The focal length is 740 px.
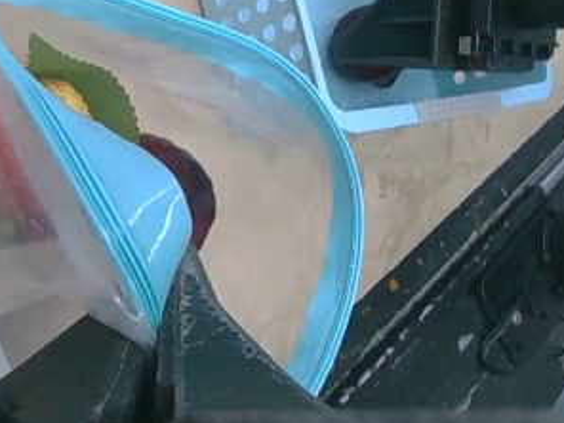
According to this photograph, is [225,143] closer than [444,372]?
Yes

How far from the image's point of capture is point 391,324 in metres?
0.477

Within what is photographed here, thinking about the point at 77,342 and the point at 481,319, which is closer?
the point at 77,342

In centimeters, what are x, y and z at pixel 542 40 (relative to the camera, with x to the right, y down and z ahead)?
(14.0, -9.3, 40.7)

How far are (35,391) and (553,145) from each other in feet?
2.001

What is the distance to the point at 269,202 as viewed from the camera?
423 mm

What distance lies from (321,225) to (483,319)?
0.502ft

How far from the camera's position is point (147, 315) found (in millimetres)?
105

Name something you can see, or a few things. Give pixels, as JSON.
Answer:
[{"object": "green leaf", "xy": [84, 80]}]

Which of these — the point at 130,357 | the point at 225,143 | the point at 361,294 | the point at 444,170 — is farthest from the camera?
the point at 444,170

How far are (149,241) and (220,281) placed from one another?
0.913ft

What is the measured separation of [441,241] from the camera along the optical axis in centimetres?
52.0

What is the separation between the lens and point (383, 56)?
0.420 metres

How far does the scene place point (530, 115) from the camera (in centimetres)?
61.6

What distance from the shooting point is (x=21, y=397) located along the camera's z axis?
2.93 inches

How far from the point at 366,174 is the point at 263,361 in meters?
0.395

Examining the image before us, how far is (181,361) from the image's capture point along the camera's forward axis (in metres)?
0.088

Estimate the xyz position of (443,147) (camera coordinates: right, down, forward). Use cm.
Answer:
(11.2, -4.6, 53.4)
